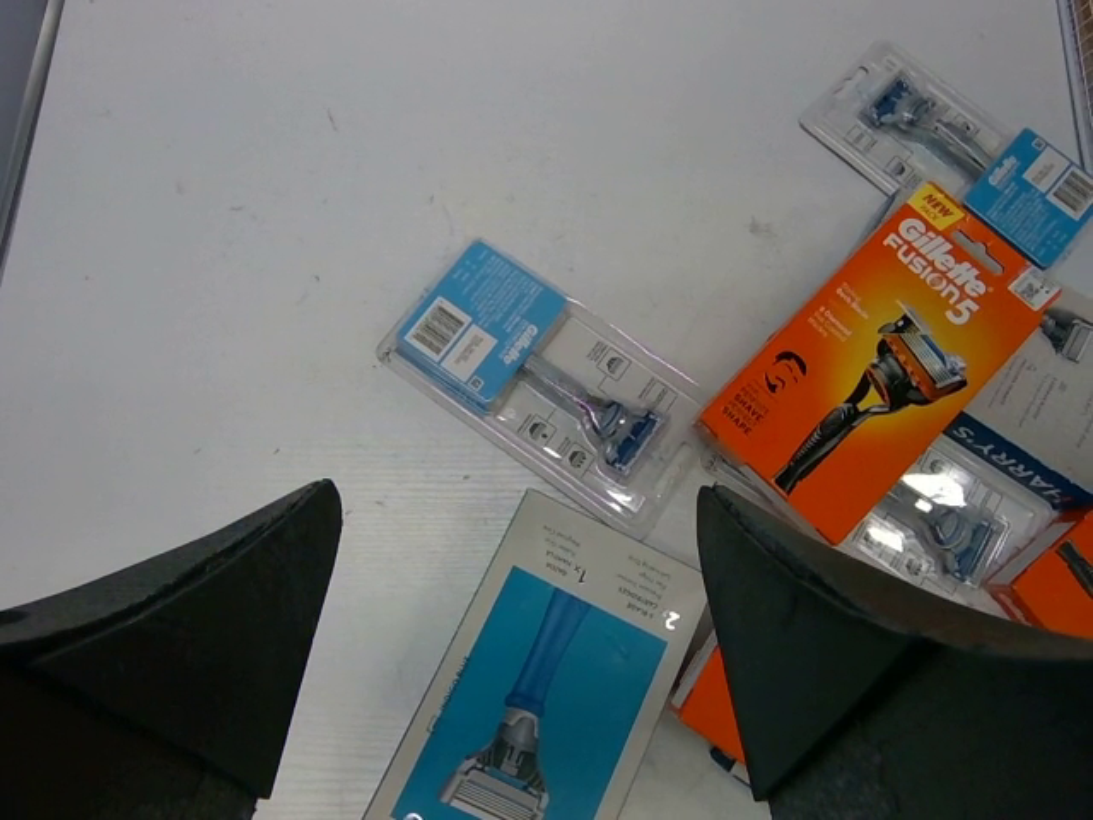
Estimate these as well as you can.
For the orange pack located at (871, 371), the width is 98 millimeters.
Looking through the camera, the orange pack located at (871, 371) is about 364 millimeters away.
